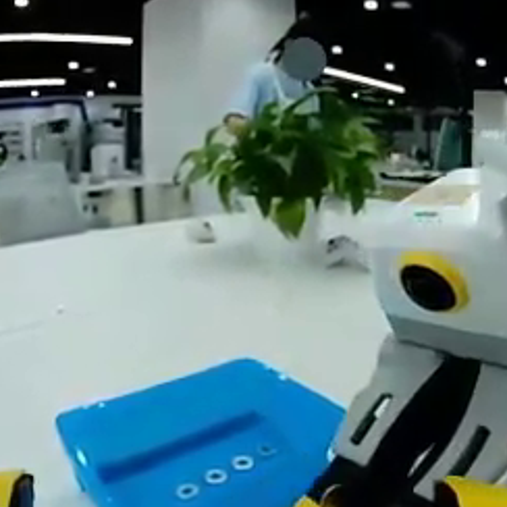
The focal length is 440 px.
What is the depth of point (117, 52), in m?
4.75
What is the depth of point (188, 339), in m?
0.52
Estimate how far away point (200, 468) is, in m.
0.29
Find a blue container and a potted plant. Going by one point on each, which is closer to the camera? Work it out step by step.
Blue container: pixel (188, 460), depth ≈ 30.0 cm
Potted plant: pixel (300, 154), depth ≈ 74.0 cm
Compare the depths: 30.0 < 74.0
Closer to the camera: blue container
